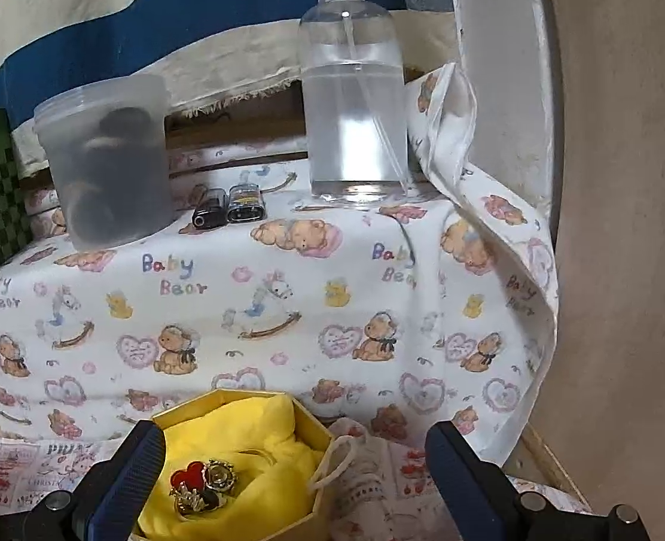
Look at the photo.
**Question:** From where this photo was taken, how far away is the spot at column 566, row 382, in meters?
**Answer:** Roughly 0.214 metres.

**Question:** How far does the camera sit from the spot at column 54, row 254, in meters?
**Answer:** Roughly 0.202 metres.

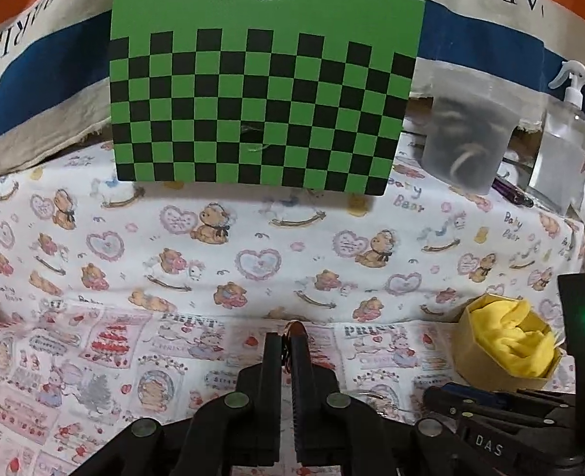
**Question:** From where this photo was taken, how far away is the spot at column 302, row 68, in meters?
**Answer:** Roughly 0.142 metres.

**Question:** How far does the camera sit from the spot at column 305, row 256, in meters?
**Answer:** Roughly 0.240 metres.

